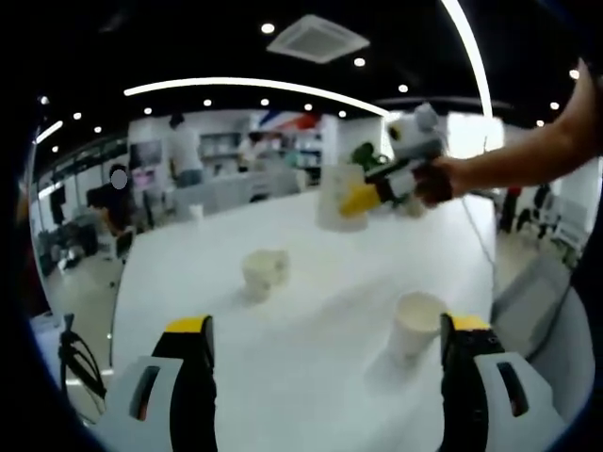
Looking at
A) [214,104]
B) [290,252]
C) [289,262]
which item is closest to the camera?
[289,262]

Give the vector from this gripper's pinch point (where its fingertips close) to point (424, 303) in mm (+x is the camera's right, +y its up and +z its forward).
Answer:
(138, -44, 101)

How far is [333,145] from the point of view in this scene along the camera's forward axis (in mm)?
6154

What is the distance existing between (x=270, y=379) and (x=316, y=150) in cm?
624.8

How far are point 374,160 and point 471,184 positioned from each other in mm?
630

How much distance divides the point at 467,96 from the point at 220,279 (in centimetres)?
499.6

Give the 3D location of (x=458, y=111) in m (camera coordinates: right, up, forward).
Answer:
(3.493, 3.039, 3.517)

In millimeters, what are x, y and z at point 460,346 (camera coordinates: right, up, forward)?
(60, -50, 60)

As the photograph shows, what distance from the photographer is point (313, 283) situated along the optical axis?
1.409 ft

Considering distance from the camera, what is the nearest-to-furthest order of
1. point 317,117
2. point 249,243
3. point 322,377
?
point 322,377
point 249,243
point 317,117

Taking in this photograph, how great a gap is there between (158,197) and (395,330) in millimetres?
3243

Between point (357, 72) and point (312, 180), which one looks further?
point (312, 180)

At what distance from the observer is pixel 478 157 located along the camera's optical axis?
9.00 inches

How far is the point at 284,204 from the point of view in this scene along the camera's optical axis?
108.8 centimetres

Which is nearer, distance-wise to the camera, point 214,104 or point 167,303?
point 167,303

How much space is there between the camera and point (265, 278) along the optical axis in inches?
14.02

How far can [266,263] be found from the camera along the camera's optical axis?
369mm

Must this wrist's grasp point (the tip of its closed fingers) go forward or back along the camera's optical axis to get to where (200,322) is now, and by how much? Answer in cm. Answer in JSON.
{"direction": "back", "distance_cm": 3.6}

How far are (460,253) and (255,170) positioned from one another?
8.960 feet

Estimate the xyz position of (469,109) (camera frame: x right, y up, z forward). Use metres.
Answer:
(3.717, 3.035, 3.264)

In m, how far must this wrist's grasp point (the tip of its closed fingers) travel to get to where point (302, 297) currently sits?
0.28

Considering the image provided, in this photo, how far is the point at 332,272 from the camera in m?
0.47

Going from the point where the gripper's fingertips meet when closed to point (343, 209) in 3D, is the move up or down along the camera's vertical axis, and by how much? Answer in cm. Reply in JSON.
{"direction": "up", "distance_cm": 7.7}

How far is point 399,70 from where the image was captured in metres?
2.71

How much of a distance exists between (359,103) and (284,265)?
5.35 meters

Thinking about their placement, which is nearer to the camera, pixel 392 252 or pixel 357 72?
pixel 392 252

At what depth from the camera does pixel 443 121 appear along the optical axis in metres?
3.93
